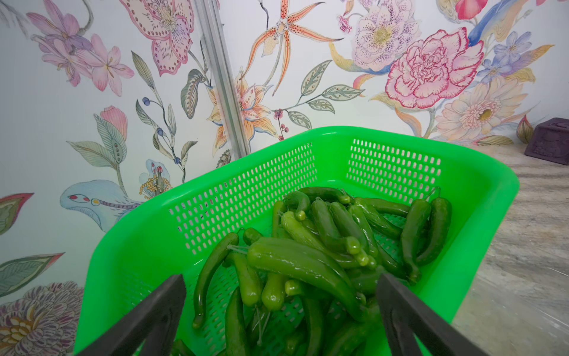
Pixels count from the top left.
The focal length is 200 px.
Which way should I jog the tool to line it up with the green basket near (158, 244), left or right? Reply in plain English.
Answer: Horizontally, the green basket near (158, 244) is offset from the gripper to the left.
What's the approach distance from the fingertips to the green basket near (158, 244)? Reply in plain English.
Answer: Only counting the approach direction, the green basket near (158, 244) is forward of the fingertip plane by 10.8 cm.
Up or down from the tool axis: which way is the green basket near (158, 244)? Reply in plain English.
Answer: To aim directly at the green basket near (158, 244), the end effector must shift, in its own frame, down.
